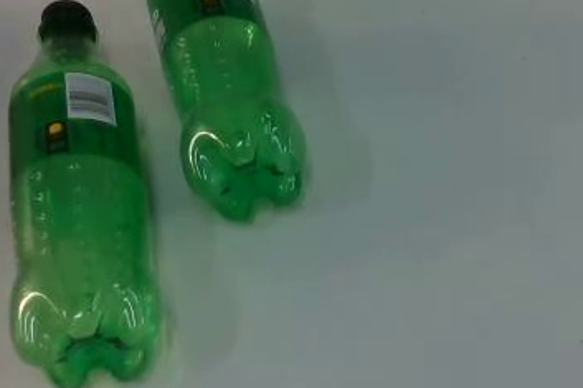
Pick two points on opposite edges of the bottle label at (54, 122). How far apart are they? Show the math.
Actual span: about 5.8 cm
Edges: (10, 124), (134, 119)
Span in pixels = sqrt((134 - 10)^2 + (124 - 119)^2) = 124 px
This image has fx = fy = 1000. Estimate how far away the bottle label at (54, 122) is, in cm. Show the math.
Distance = focal length * actual span / span in pixels = 1000 * 5.8 / 124 = 46.8 cm
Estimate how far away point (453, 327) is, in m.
0.47
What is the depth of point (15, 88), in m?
0.51
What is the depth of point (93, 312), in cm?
42.7
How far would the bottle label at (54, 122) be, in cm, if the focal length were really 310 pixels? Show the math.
Distance = focal length * actual span / span in pixels = 310 * 5.8 / 124 = 14.5 cm
